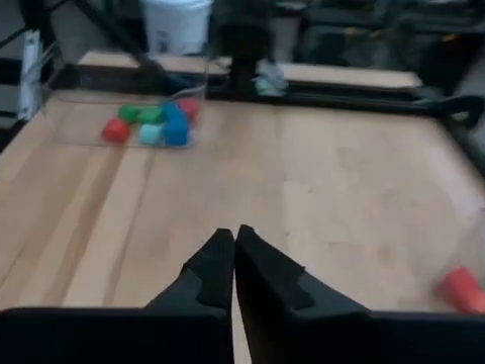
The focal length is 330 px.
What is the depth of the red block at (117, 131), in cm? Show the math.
Actual span: about 3.9 cm
Edge pixels: (105, 125), (127, 137)
Span in pixels = sqrt((127 - 105)^2 + (137 - 125)^2) = 25 px
Distance = focal length * actual span / span in pixels = 330 * 3.9 / 25 = 51.5 cm
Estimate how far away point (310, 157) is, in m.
0.508
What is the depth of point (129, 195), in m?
0.439
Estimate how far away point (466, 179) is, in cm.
48.3
